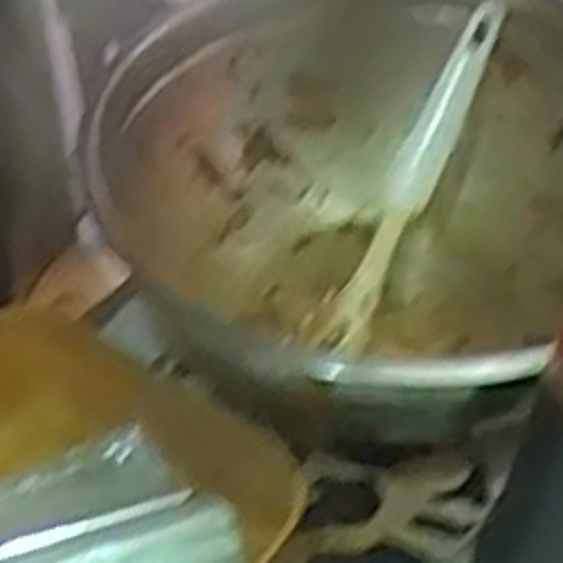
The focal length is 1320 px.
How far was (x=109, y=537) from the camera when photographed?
644 mm

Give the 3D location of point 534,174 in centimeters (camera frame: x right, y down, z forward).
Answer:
(15.1, -6.3, 80.8)

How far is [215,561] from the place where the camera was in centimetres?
63.7

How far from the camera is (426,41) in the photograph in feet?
2.75

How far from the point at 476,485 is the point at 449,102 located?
221mm

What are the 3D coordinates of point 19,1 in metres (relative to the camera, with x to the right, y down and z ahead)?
(-0.305, -0.325, 1.539)

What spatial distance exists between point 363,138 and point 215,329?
0.26m

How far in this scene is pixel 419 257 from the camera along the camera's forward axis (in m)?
0.81

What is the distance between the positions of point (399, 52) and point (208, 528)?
1.130ft

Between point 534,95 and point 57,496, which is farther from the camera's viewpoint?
point 534,95

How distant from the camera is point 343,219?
32.68 inches

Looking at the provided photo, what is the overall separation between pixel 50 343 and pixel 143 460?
7.7 centimetres

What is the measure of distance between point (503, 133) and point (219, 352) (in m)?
0.27

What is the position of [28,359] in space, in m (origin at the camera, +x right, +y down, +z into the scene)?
(-0.130, 0.040, 0.669)

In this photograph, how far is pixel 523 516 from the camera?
1.965 ft

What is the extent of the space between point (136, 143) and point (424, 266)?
0.19m

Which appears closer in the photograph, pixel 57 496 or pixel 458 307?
pixel 57 496

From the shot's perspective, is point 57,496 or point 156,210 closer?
point 57,496

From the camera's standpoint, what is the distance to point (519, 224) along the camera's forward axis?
31.90 inches

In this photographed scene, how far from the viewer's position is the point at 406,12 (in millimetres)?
834

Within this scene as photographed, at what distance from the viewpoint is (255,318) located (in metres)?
0.78
